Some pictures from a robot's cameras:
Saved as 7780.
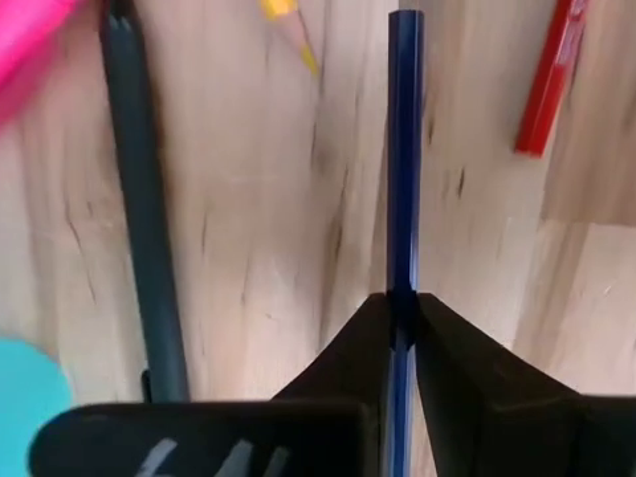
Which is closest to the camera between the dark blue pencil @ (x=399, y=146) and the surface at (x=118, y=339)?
The dark blue pencil @ (x=399, y=146) is the nearer one.

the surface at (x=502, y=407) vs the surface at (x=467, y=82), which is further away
It's the surface at (x=467, y=82).

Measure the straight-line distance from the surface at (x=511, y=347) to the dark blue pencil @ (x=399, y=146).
Looks like 7.3 centimetres.

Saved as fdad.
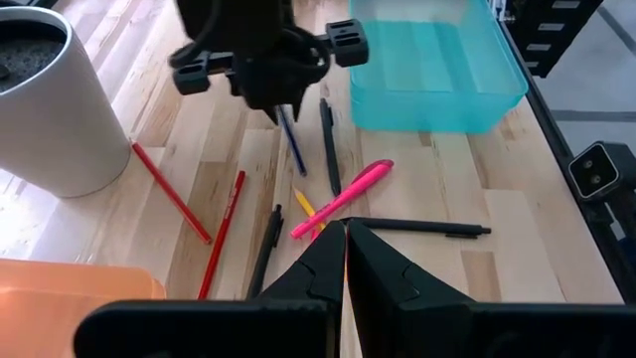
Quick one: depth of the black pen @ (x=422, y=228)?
Maybe 31.0 centimetres.

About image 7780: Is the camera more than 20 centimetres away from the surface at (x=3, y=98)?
No

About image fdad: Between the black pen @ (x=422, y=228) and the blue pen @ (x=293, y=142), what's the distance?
16.9 centimetres

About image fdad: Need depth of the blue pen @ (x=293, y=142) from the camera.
The depth is 37.1 centimetres.

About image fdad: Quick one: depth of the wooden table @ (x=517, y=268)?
It's roughly 29.4 centimetres from the lens.

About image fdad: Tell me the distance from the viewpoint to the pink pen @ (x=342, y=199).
Around 32.2 centimetres.

